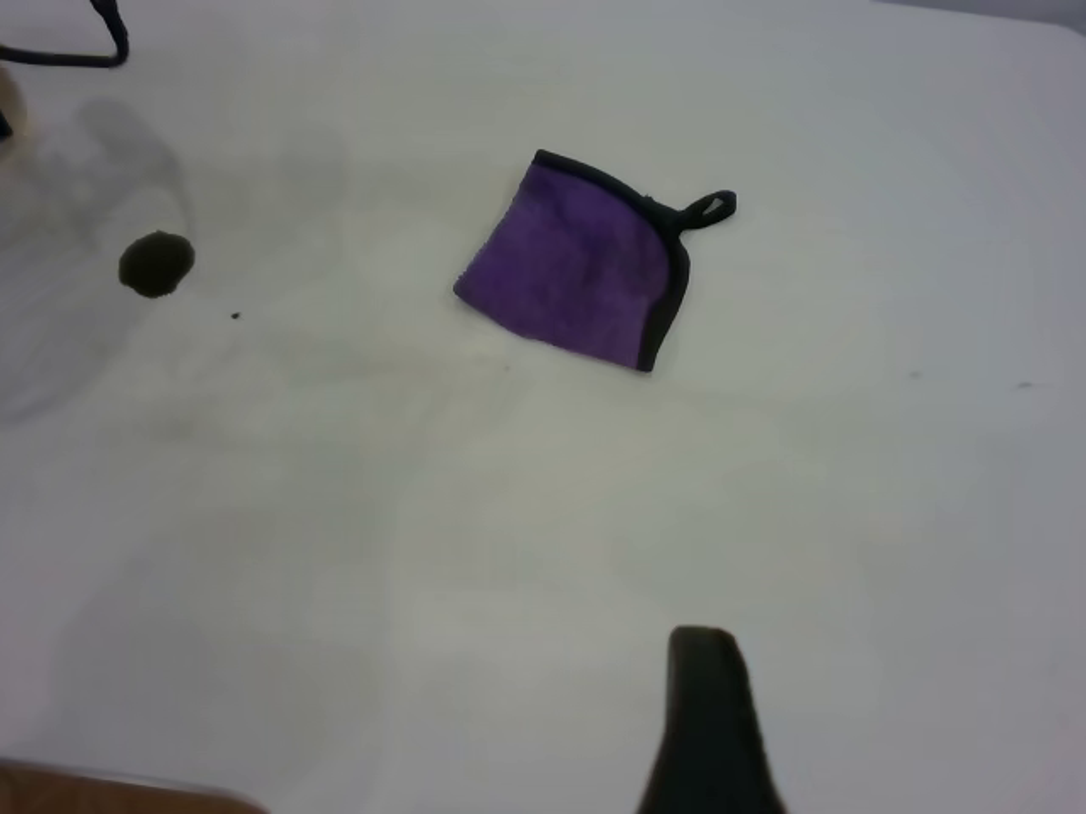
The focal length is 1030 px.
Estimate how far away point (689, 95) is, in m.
0.668
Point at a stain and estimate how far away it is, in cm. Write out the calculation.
Position in the image: (160, 258)
Edges: (134, 290), (175, 236)
Apparent size = √((175 − 134)² + (290 − 236)²) = 68 px
Actual size ≈ 4.1 cm
Distance = focal length × actual size / apparent size = 1030 × 4.1 / 68 = 62.1 cm
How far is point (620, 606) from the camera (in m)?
0.493
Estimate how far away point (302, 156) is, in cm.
63.3
